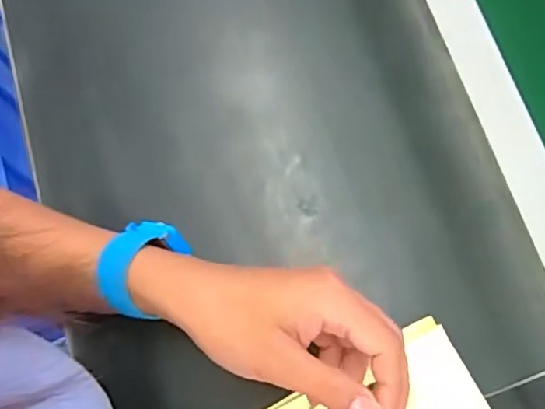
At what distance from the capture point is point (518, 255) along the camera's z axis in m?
0.36

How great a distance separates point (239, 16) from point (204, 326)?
25.5 centimetres

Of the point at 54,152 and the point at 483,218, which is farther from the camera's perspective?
the point at 54,152

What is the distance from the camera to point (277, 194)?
1.315 ft

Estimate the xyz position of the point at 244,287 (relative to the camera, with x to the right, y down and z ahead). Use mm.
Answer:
(-13, 42, 298)

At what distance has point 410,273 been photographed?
1.223ft

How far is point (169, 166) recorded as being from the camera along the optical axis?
430 mm

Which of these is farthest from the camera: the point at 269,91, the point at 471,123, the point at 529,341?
the point at 269,91

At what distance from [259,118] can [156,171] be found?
0.269 feet

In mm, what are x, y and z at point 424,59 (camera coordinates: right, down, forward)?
(108, -102, 409)

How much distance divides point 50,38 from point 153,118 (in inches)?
3.89

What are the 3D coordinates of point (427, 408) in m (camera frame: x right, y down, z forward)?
(0.094, 0.123, 0.344)

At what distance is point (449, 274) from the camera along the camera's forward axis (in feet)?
1.20

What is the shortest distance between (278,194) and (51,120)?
0.17 m

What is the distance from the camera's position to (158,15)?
0.46m

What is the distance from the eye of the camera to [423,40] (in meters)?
0.41

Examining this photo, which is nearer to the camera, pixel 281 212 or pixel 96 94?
pixel 281 212

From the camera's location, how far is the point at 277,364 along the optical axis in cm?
28.4

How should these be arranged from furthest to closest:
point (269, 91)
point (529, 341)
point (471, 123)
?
1. point (269, 91)
2. point (471, 123)
3. point (529, 341)

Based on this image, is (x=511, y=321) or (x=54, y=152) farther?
(x=54, y=152)

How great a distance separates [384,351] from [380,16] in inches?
9.86

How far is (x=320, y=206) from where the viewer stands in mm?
397
